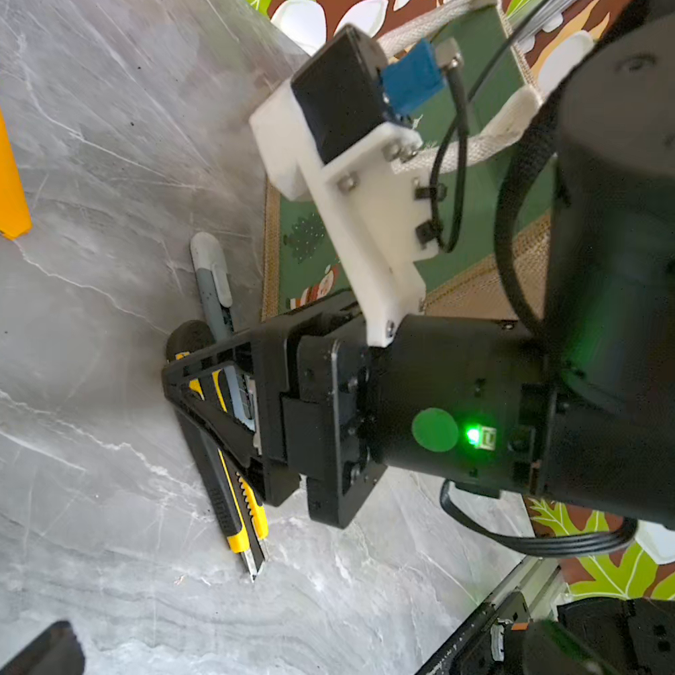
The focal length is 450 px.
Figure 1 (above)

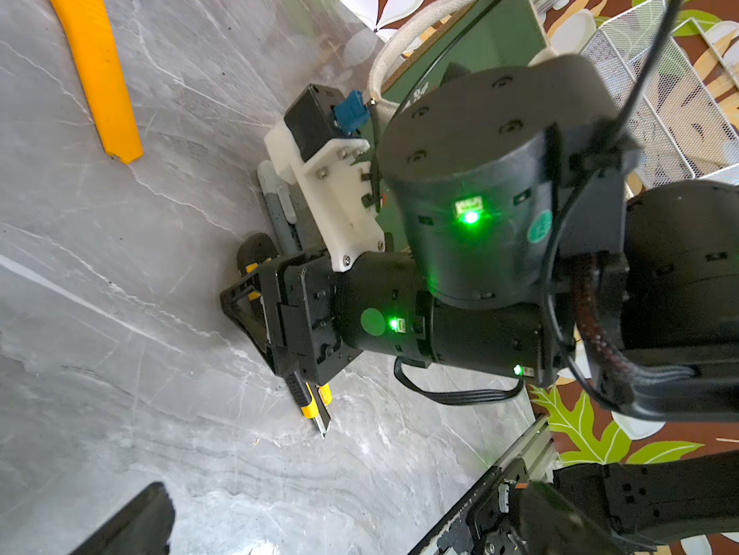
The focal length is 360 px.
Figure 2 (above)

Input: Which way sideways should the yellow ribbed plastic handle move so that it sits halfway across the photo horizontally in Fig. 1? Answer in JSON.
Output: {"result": "right"}
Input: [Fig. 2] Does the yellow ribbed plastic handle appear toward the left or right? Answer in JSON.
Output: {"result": "left"}
